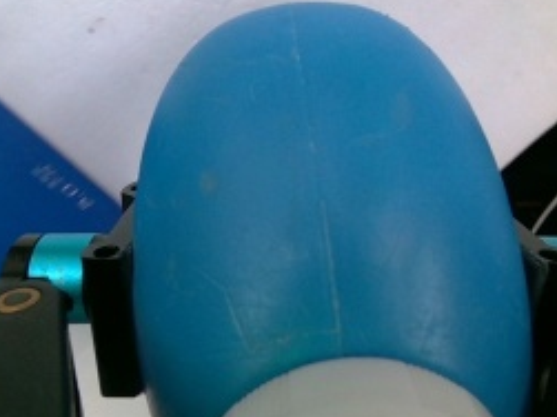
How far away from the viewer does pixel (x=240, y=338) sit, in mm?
66 millimetres.

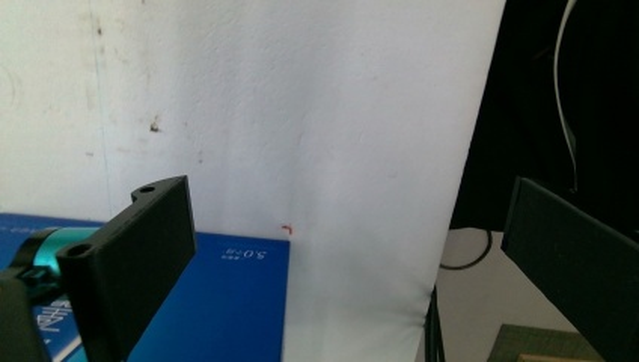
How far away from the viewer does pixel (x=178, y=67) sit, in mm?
243 millimetres.

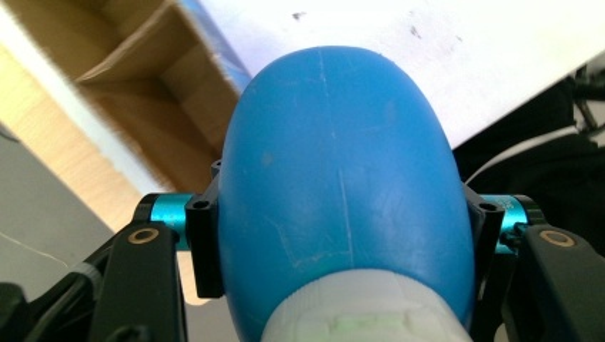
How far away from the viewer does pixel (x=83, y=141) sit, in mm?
394 millimetres.

